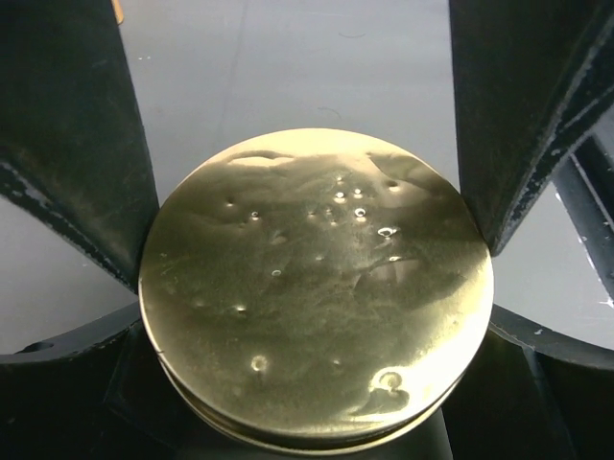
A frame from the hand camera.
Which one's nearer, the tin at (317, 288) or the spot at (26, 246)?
In the comparison between the tin at (317, 288) and the spot at (26, 246), the closer to the camera is the tin at (317, 288).
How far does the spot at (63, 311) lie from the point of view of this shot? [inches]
From the viewpoint of this photo, the spot at (63, 311) is 6 in away.
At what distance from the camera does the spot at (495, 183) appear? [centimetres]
The distance between the lens and the spot at (495, 183) is 8 cm.
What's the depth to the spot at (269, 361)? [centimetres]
The distance from the camera to the spot at (269, 361) is 7 cm.
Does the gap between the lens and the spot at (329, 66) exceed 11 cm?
yes
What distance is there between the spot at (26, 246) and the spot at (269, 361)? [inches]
Measured in 3D, the distance from the spot at (26, 246) to the spot at (269, 361) is 6 in.
